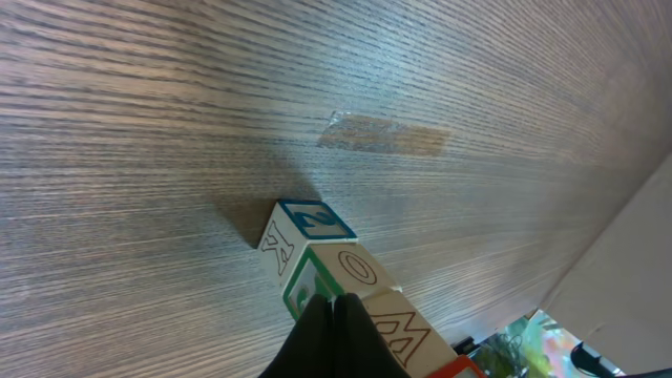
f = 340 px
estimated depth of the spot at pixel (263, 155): 13.6 cm
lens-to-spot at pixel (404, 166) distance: 19.2 cm
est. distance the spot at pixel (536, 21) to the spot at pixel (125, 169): 21.2 cm
